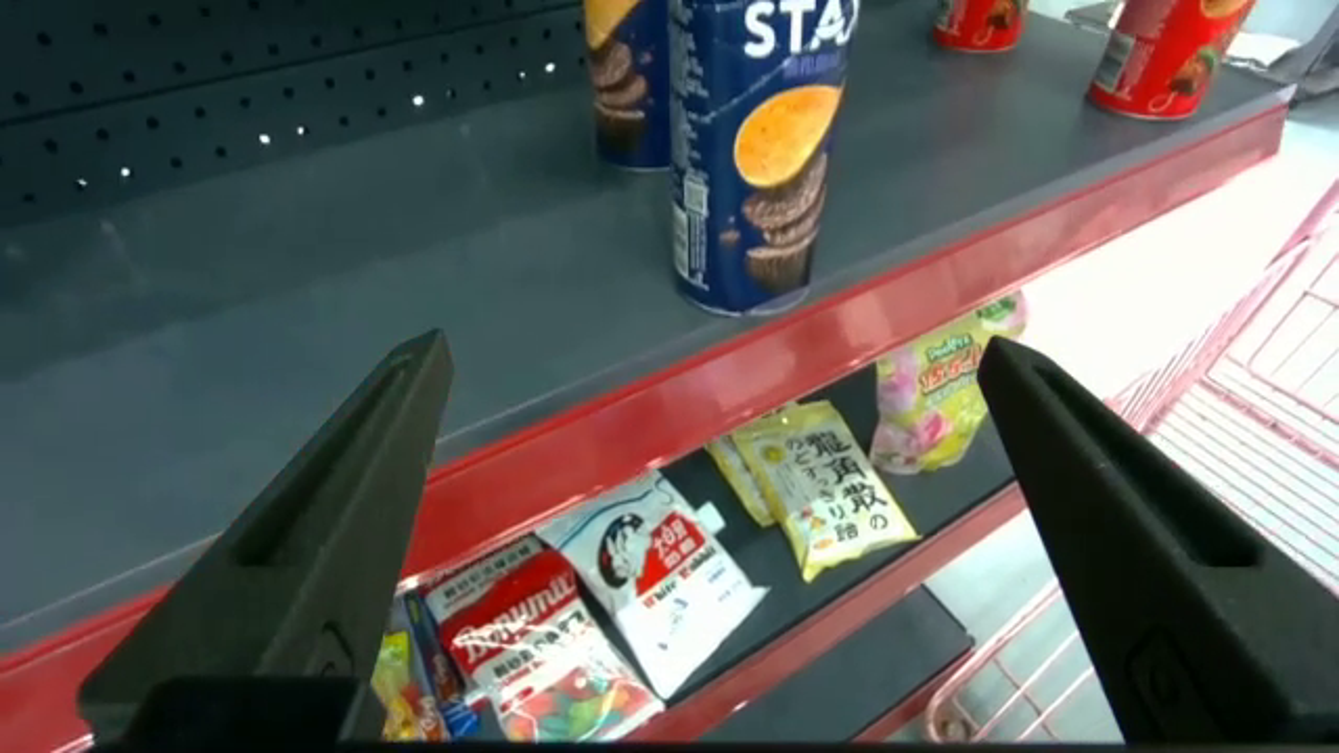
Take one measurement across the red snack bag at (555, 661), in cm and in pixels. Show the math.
Real size ≈ 10.1 cm
Edges: (493, 703), (599, 632)
Size in the image = √((599 - 493)² + (703 - 632)²) = 128 px
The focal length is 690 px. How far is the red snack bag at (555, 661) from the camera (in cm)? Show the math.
Distance from the camera = focal length × real size / size in the image = 690 × 10.1 / 128 = 54.4 cm
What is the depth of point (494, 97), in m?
0.477
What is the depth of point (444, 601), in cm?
62.7
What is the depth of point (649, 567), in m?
0.630
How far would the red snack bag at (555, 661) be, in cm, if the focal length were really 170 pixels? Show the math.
Distance from the camera = focal length × real size / size in the image = 170 × 10.1 / 128 = 13.4 cm
